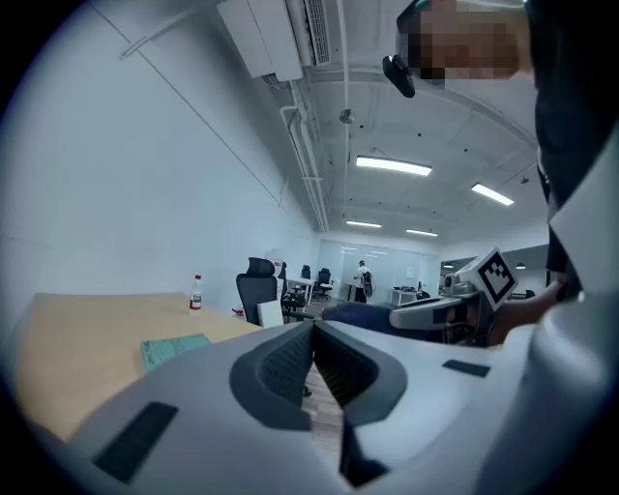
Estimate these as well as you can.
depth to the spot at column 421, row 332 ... 14.7 centimetres
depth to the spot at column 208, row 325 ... 59.8 centimetres
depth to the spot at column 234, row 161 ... 130.5 centimetres
